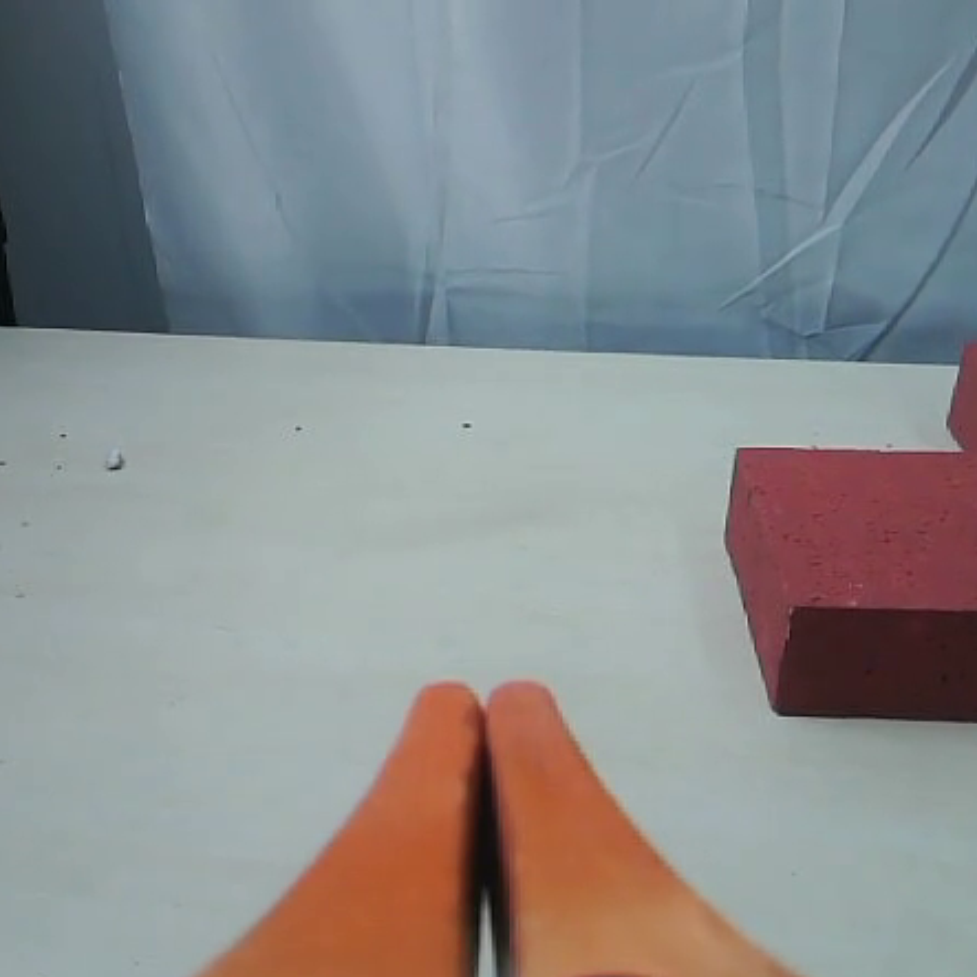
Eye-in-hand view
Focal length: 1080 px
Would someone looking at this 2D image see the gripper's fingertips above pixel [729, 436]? no
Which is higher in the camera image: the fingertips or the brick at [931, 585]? the brick at [931, 585]
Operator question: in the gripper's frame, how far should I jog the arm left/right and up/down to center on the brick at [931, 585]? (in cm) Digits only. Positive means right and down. (16.1, 9.8)
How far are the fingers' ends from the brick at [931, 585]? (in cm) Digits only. 31.1
